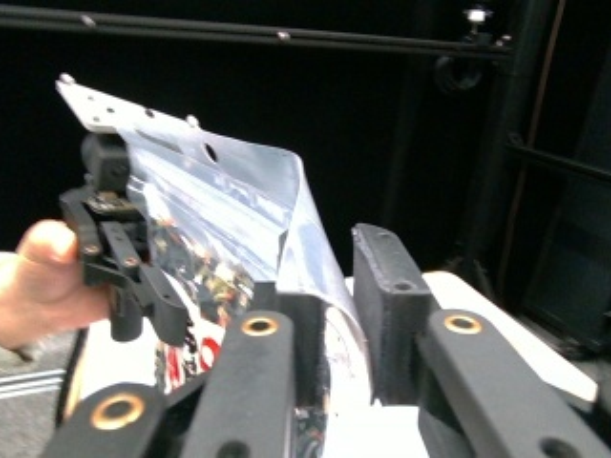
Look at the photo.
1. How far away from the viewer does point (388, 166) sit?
Approximately 146.9 centimetres
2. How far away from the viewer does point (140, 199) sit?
Approximately 22.6 centimetres
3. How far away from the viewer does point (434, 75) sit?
Approximately 138.4 centimetres
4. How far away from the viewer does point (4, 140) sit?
Approximately 106.8 centimetres
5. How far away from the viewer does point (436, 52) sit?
Approximately 125.1 centimetres
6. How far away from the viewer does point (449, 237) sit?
Approximately 170.3 centimetres
